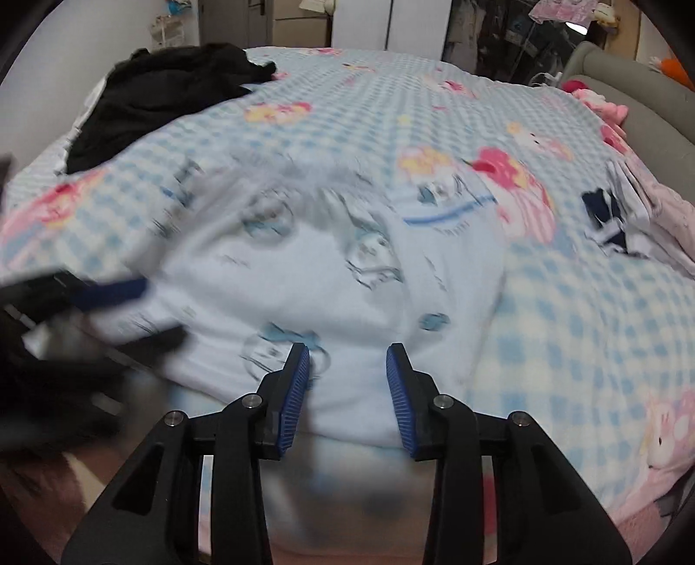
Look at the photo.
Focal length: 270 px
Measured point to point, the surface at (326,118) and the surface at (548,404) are 376 millimetres apart.
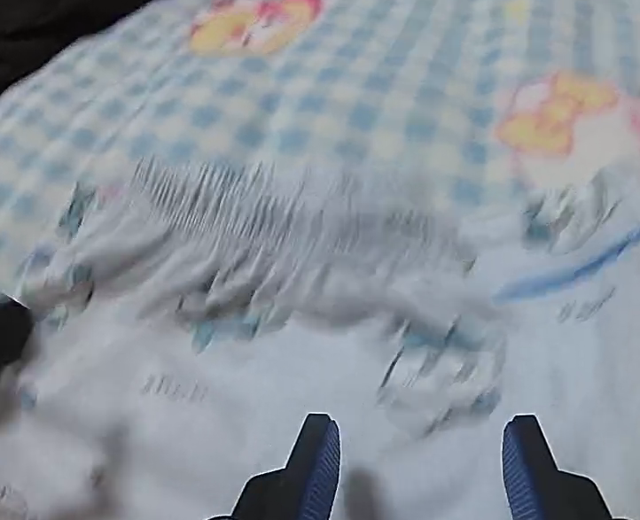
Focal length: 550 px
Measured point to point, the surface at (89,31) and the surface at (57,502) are 397 millimetres apart.
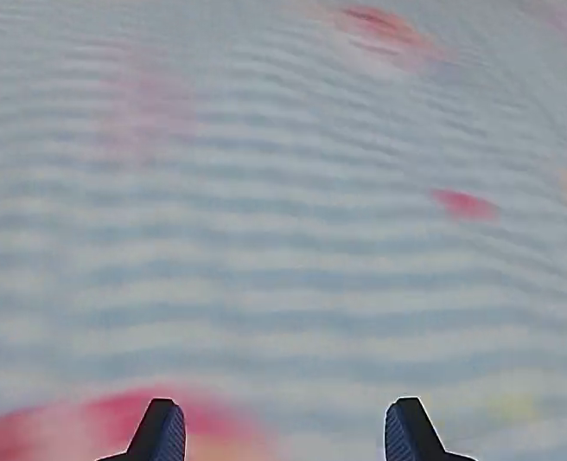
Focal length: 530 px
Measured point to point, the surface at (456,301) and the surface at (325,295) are 80 millimetres apart.
